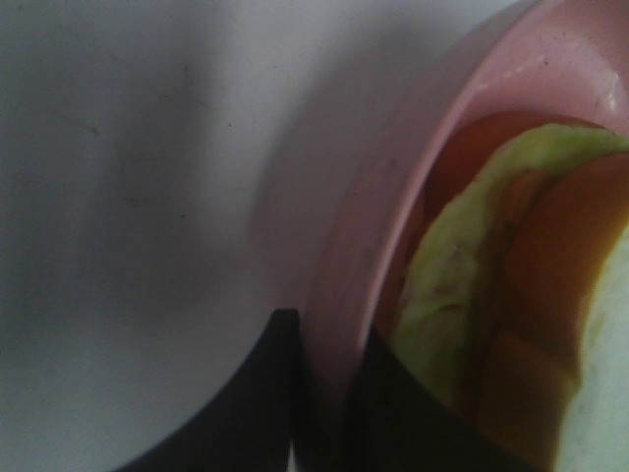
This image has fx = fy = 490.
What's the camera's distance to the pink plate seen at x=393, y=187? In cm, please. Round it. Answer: It's 9 centimeters away.
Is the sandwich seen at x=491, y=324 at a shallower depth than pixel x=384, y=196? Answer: no
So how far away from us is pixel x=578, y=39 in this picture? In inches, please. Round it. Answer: Looks like 6 inches.
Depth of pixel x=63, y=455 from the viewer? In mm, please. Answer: Approximately 133 millimeters.
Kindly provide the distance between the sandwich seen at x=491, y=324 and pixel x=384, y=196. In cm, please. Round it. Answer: ~5 centimeters
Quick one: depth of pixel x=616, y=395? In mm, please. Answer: 112 millimeters.
